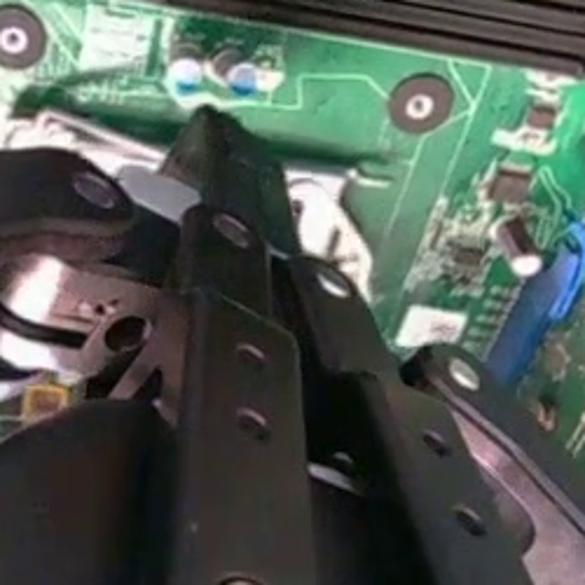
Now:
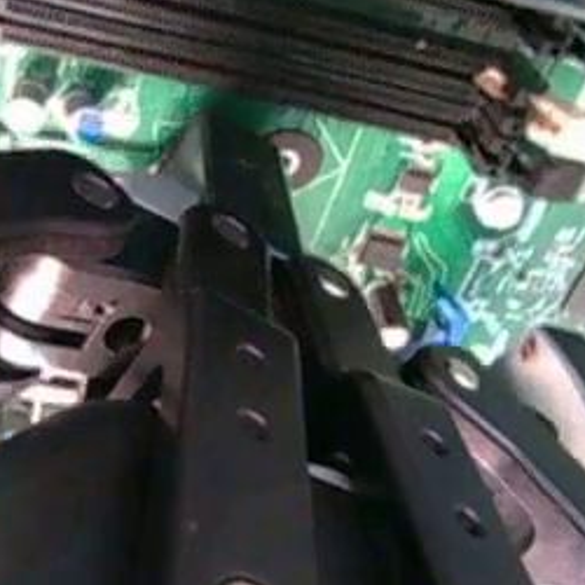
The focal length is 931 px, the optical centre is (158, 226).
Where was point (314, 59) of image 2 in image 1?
[449, 4]
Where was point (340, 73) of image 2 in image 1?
[472, 16]
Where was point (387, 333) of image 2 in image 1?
[520, 260]
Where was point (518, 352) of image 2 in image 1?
out of view
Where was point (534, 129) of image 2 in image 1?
out of view
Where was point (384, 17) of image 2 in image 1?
out of view
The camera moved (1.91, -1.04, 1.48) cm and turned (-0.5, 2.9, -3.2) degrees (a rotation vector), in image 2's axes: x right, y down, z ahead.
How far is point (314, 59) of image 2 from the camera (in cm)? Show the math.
In image 1: (449, 4)
Lens distortion: small
Without the rotation = (449, 4) rotated by (0.5, -2.9, 3.2) degrees = (411, 14)
Parallax in x = 411 − 314 = 97 px
Pixels from centre = 411 − 158 = 253 px
Depth = (focal length × move right − pixels from centre × move ahead) ÷ parallax = (931 × 1.91 − 253 × 1.48) ÷ 97 = (1778.21 − 374.44) ÷ 97 = 1403.77 ÷ 97 = 14.5 cm
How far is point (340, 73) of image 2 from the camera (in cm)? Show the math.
In image 1: (472, 16)
Lens distortion: small
Without the rotation = (472, 16) rotated by (0.5, -2.9, 3.2) degrees = (432, 27)
Parallax in x = 432 − 340 = 92 px
Pixels from centre = 432 − 158 = 274 px
Depth = (focal length × move right − pixels from centre × move ahead) ÷ parallax = (931 × 1.91 − 274 × 1.48) ÷ 92 = (1778.21 − 405.52) ÷ 92 = 1372.69 ÷ 92 = 14.9 cm
